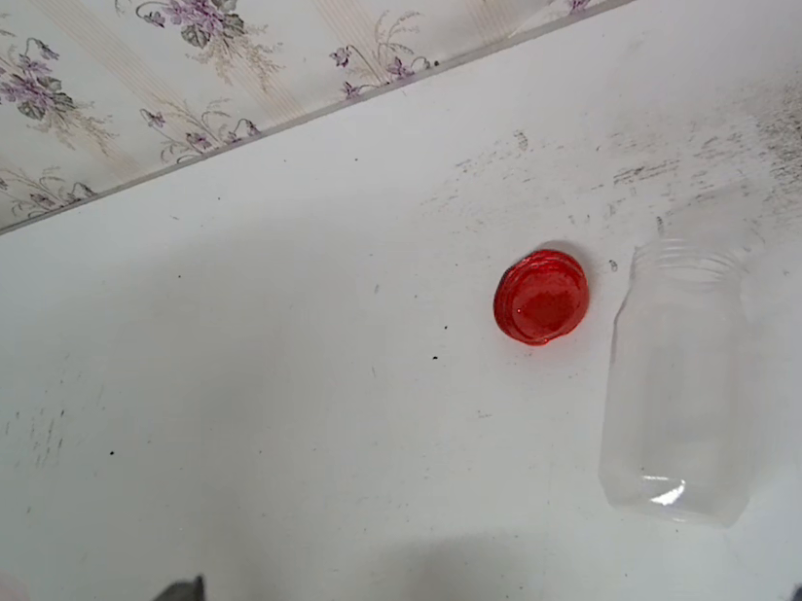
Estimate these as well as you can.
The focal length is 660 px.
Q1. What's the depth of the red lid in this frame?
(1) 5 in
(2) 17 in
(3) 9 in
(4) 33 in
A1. 2

